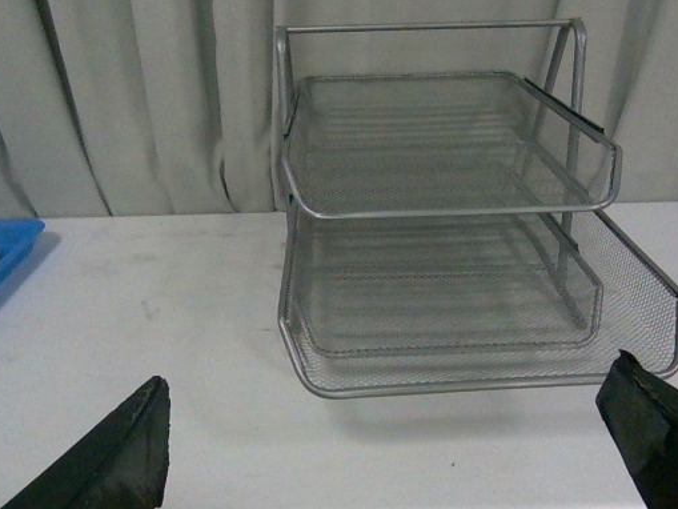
checking depth order, the rack at column 456, row 133 or the spot at column 19, row 40 nearer the camera? Tell me briefly.
The spot at column 19, row 40 is closest.

Say how far the rack at column 456, row 133 is from the spot at column 109, row 268. Tell me briefly.
Best guess: 18.8 inches.

What's the camera's distance to the spot at column 658, row 139? Tell me briefly.
27.1 inches from the camera.

